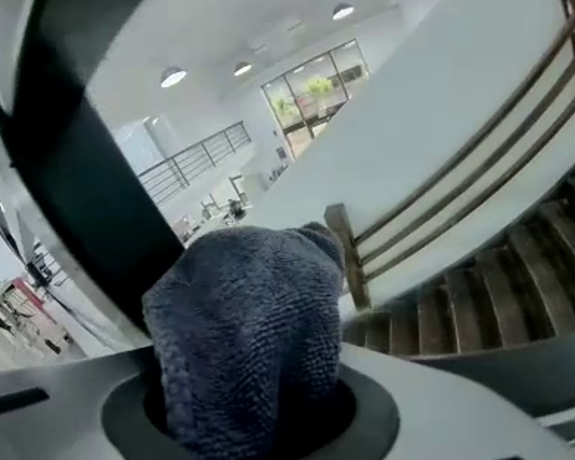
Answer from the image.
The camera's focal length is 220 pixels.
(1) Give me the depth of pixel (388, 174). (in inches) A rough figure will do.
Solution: It's 55 inches away.
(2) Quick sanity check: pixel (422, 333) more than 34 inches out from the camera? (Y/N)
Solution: Y
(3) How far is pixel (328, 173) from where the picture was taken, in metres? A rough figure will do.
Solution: I'd say 1.56 metres.
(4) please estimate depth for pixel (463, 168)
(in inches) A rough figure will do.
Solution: Roughly 47 inches from the viewpoint.
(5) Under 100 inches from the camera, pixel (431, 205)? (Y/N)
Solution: Y
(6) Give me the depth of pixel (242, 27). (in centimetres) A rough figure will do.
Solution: The camera is 368 centimetres from pixel (242, 27).
